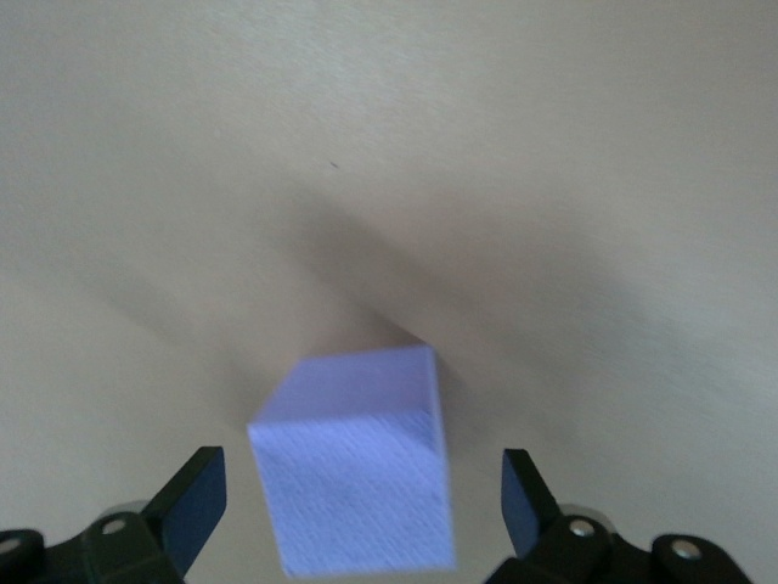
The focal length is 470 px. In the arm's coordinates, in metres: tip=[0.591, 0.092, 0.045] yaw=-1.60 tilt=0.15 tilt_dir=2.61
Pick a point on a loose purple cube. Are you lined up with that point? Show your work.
Loose purple cube: pixel (359, 477)
Going straight down, the gripper lands at: (363, 475)
Offset right in the picture ≈ 0.000 m
Offset up in the picture ≈ 0.005 m
Picture right, in the arm's axes = (cos(yaw), sin(yaw)) = (cos(-1.60), sin(-1.60)) = (-0.029, -1.000)
Picture up, in the arm's axes = (-sin(yaw), cos(yaw)) = (1.000, -0.029)
Move = offset right * picture right + offset up * picture up = 0.000 * (-0.029, -1.000) + 0.005 * (1.000, -0.029) = (0.005, 0.000) m
New position = tip + move = (0.591, 0.092) + (0.005, 0.000) = (0.596, 0.092) m
Distance to move = sqrt(0.005^2 + 0.000^2) = 0.005 m
Lined up (within 0.02 m)? 0.005 < 0.02, so yes
